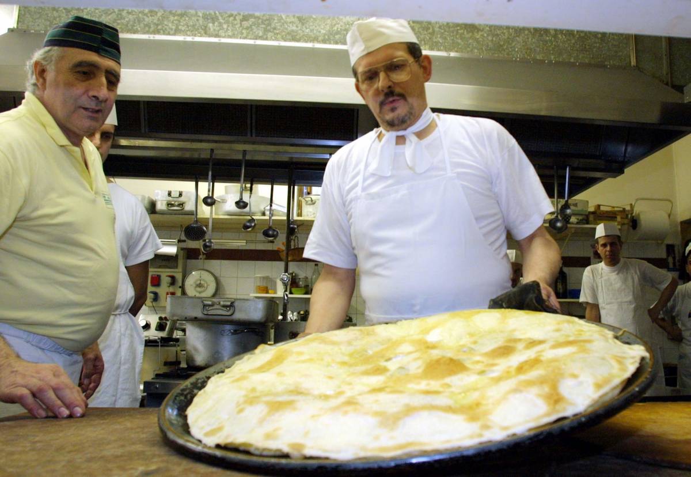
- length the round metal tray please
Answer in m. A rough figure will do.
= 0.7
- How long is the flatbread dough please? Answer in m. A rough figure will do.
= 0.7
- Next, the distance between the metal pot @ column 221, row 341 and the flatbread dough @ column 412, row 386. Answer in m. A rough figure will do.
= 1.9
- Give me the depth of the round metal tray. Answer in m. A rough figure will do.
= 1.1
